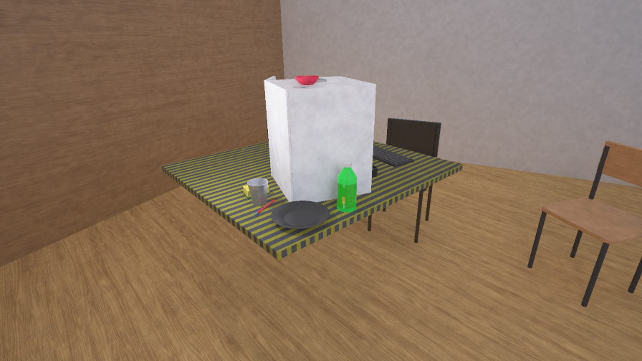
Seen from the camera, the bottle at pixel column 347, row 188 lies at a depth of 1.19 meters.
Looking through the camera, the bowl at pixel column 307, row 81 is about 1.20 meters away.
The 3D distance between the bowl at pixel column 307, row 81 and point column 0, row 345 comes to 2.11 meters.
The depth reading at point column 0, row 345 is 1.79 meters.
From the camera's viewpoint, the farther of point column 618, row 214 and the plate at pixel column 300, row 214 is point column 618, row 214.
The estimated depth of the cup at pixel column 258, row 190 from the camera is 1.25 meters.
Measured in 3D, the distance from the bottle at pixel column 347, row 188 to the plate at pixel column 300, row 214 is 0.19 meters.
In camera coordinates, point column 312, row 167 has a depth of 1.25 meters.
